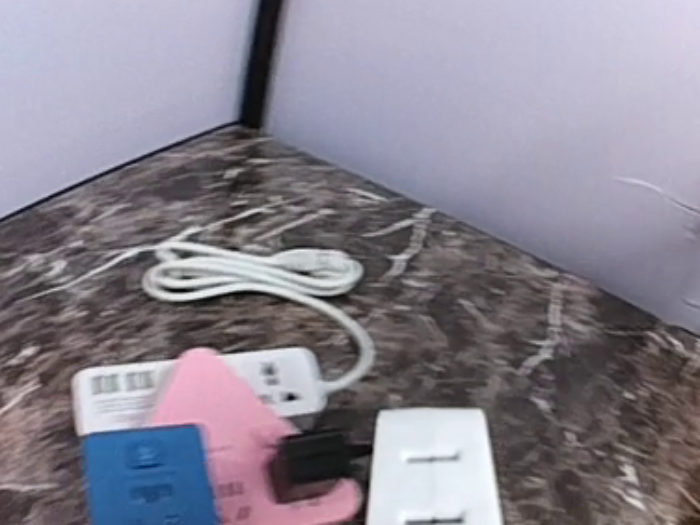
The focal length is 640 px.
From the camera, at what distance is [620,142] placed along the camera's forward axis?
665 mm

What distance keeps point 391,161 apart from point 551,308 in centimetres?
32.4

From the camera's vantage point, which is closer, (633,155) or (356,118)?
(633,155)

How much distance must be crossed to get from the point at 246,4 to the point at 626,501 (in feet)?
2.401

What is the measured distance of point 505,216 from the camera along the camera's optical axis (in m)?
0.779

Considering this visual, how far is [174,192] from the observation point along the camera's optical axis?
2.164ft

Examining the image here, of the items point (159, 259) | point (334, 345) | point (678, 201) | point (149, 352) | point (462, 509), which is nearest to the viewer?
point (462, 509)

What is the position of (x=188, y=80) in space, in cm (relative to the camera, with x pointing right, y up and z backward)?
(-20.6, 22.9, -77.2)

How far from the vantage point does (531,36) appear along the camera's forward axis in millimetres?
675

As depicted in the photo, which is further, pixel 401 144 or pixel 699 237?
pixel 401 144

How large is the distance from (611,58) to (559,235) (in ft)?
0.740

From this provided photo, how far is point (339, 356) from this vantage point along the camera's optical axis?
49.5 centimetres

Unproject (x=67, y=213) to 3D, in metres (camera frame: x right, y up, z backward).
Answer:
(-0.280, 0.052, -0.593)

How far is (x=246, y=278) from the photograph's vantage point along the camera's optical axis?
0.529m

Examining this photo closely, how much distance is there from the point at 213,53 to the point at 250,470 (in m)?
0.605

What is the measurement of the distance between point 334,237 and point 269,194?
0.321 feet

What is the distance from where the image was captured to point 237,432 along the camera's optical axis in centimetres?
35.0

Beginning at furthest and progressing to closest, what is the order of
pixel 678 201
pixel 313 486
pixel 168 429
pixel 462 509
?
pixel 678 201 → pixel 313 486 → pixel 168 429 → pixel 462 509

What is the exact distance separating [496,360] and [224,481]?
277 millimetres

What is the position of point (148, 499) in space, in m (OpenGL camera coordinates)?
(-0.091, -0.102, -0.260)

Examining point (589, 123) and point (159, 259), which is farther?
point (589, 123)

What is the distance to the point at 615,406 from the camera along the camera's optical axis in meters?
0.500

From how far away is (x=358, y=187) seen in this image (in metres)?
0.742
